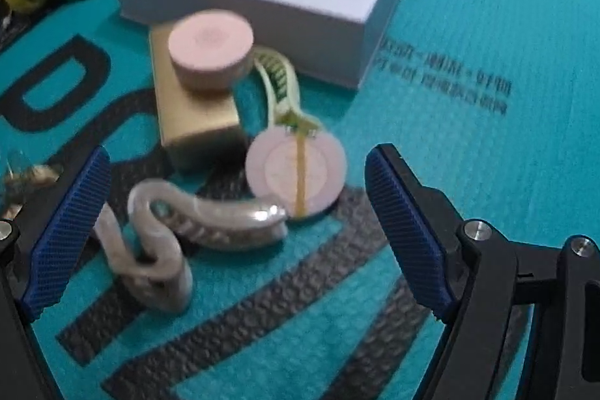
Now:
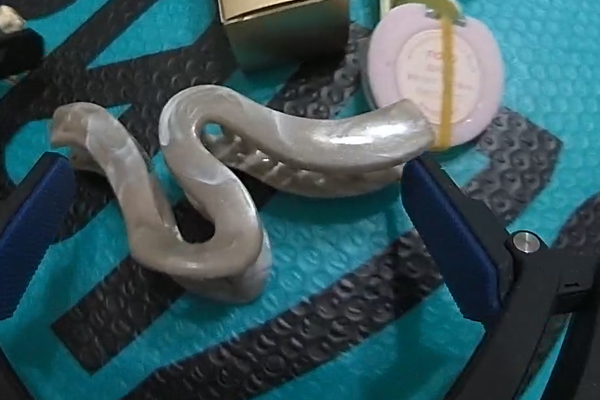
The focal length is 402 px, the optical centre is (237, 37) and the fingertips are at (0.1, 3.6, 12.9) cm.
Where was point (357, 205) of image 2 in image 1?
[251, 255]
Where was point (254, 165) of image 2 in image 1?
[186, 230]
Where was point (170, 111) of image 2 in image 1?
[133, 194]
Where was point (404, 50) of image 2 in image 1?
[269, 158]
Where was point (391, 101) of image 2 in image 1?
[261, 193]
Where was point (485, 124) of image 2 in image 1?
[332, 201]
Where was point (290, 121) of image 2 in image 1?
[199, 202]
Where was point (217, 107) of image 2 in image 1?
[162, 193]
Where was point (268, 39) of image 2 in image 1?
[192, 152]
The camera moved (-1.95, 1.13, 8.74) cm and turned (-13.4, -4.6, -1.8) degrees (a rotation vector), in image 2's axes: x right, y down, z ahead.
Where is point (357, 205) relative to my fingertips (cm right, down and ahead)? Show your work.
Match in image 1: (251, 255)
Lens distortion: too large to triangulate
Estimated depth ≈ 12.3 cm
Right of the camera ≈ 4.0 cm
Down from the camera ≈ 5.7 cm
From the fingertips = (right, down, depth) − fingertips = (4.0, 5.7, 12.3) − (0.1, 3.6, 12.9) = (3.9, 2.1, -0.6) cm
Is that point where the fingertips would close? maybe
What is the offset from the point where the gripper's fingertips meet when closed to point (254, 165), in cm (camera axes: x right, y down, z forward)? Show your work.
Match in image 1: (186, 230)
Lens distortion: too large to triangulate
Estimated depth ≈ 11.8 cm
Right of the camera = (x − centre x) × depth ÷ focal length = (254 − 237) × 11.8 ÷ 402 = 0.5 cm
Down from the camera = (y − centre y) × depth ÷ focal length = (165 − 37) × 11.8 ÷ 402 = 3.8 cm
From the fingertips = (right, down, depth) − fingertips = (0.5, 3.8, 11.8) − (0.1, 3.6, 12.9) = (0.4, 0.2, -1.1) cm
Is that point where the fingertips would close? yes
